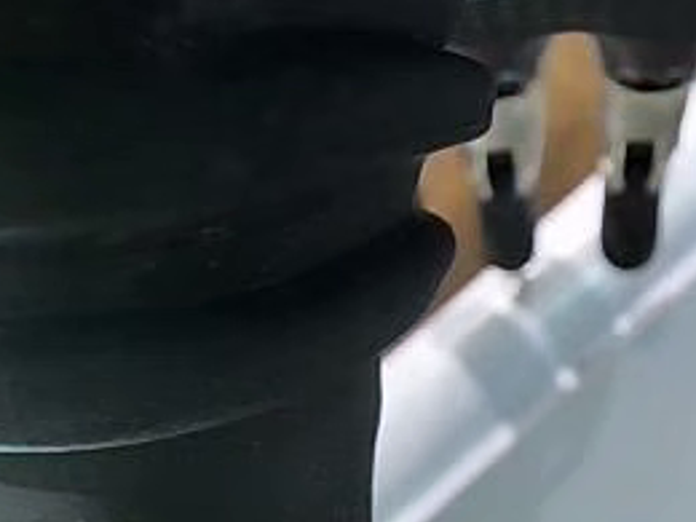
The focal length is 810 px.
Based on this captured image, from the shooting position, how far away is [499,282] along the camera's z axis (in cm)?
16.3

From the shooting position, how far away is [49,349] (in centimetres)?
5.5

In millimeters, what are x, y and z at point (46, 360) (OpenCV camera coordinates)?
(-18, 6, 55)

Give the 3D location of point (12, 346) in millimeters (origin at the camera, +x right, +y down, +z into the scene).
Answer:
(-20, 6, 56)

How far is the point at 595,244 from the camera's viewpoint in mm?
159

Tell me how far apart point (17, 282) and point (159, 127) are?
0.014 meters

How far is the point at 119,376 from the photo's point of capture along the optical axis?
2.16 inches

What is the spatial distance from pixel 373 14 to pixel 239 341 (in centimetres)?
2.3

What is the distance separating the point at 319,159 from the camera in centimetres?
5.3

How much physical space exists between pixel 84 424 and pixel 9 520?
0.014 m

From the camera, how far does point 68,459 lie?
60mm

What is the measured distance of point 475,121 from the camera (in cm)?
6.2

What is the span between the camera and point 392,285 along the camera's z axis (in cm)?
6.2

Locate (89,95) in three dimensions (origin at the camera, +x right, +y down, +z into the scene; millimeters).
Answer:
(-13, -8, 48)

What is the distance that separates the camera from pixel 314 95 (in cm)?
5.2
